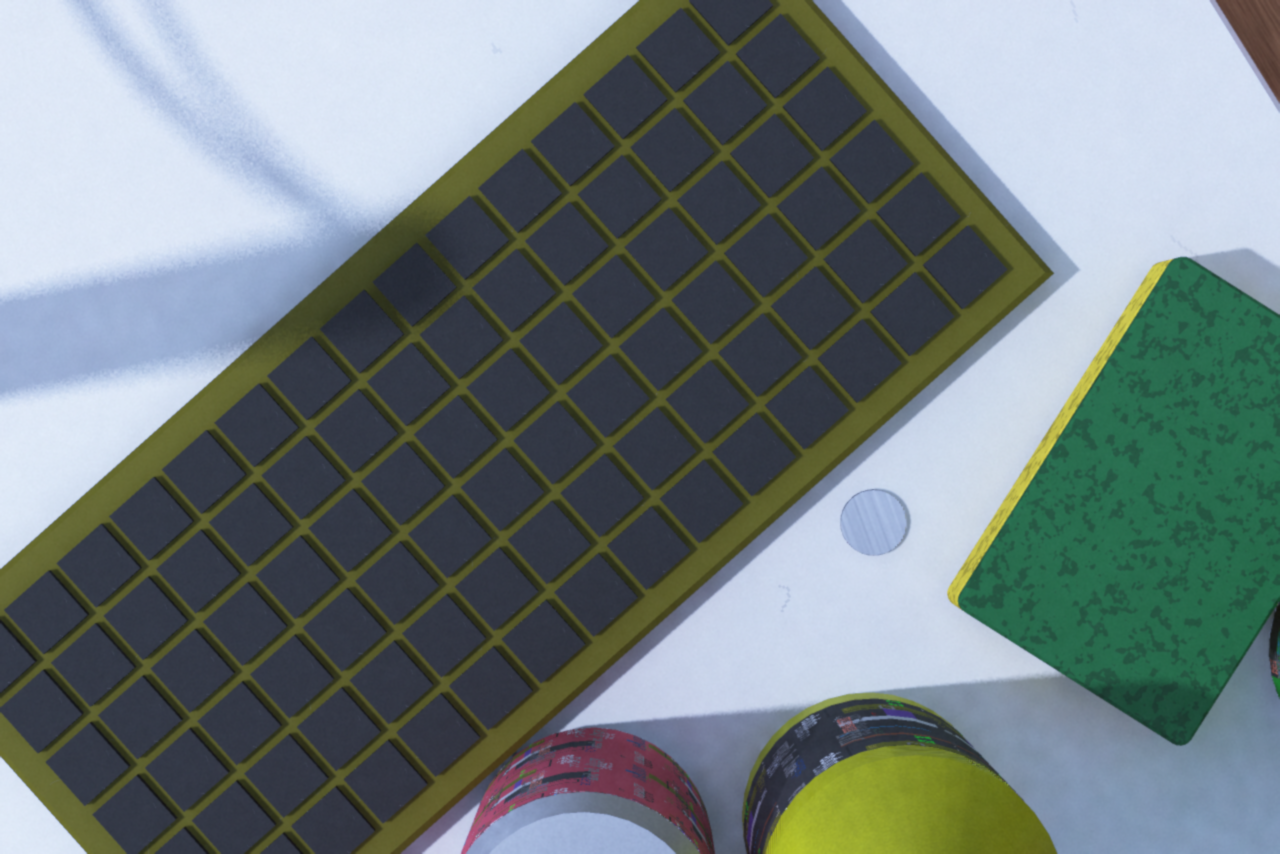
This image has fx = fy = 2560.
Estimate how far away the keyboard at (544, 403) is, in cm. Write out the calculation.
Actual span ≈ 30.0 cm
Opposite edges: (66, 829), (894, 93)
Span in pixels = √((894 - 66)² + (829 - 93)²) = 1108 px
Distance = focal length × actual span / span in pixels = 2560 × 30.0 / 1108 = 69.3 cm
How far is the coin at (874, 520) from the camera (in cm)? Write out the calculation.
Actual span ≈ 1.8 cm
Opposite edges: (850, 545), (896, 499)
Span in pixels = √((896 - 850)² + (545 - 499)²) = 65 px
Distance = focal length × actual span / span in pixels = 2560 × 1.8 / 65 = 70.9 cm
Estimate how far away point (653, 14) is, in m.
0.690
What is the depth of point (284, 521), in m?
0.689
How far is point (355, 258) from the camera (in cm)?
69.2
